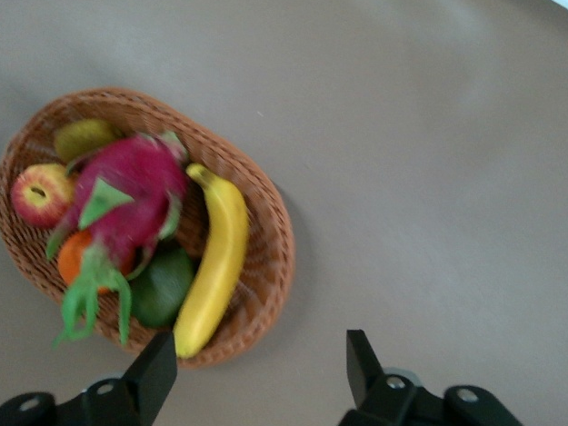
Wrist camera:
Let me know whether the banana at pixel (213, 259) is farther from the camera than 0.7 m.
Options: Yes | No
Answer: No
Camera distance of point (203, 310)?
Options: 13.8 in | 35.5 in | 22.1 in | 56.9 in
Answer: 13.8 in
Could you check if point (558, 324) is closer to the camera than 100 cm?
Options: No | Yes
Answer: Yes
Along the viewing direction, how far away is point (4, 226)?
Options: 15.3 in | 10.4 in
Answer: 15.3 in
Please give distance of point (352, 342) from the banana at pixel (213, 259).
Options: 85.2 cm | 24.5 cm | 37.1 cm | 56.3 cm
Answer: 24.5 cm
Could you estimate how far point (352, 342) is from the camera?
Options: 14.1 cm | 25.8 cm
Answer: 14.1 cm
